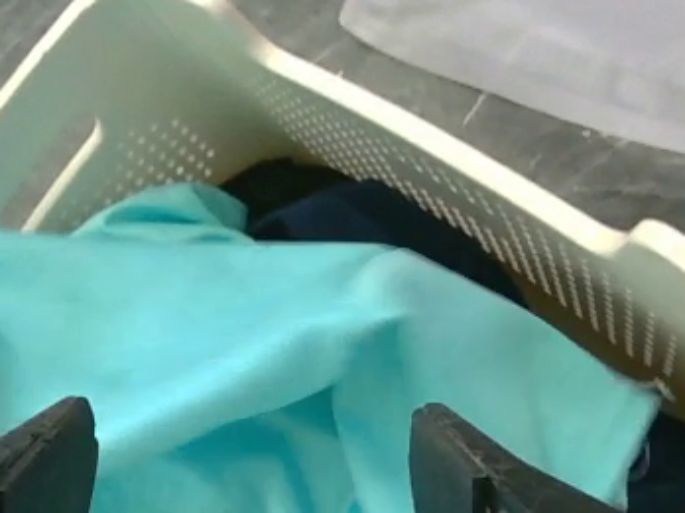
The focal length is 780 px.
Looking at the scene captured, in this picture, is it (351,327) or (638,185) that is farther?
(638,185)

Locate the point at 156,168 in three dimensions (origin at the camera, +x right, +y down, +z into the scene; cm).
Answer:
(-11.3, -5.3, 46.8)

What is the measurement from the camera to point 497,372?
28.4cm

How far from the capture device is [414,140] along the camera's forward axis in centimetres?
32.9

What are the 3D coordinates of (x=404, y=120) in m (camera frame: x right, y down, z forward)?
(0.025, -0.056, 0.334)

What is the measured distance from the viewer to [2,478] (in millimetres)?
93

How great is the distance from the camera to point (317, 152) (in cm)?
46.6

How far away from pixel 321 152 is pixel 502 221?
5.98 inches

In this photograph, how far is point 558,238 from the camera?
1.005 feet

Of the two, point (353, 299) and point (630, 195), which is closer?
point (353, 299)

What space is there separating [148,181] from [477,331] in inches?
10.31

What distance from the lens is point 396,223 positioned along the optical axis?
41.6 centimetres

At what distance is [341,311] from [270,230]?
0.472 ft

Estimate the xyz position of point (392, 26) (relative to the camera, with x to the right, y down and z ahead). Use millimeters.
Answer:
(32, -153, 534)

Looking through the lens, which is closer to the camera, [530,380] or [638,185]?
[530,380]

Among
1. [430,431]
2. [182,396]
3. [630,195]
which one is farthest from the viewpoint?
[630,195]

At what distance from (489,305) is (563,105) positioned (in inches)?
9.37

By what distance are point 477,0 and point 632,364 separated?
0.256 meters

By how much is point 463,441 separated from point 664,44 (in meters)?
0.416

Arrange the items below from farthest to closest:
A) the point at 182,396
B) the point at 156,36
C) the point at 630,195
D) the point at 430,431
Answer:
the point at 630,195 > the point at 156,36 > the point at 182,396 > the point at 430,431

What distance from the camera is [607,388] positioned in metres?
0.283

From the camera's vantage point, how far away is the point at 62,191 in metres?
0.428

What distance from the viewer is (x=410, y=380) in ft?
0.913
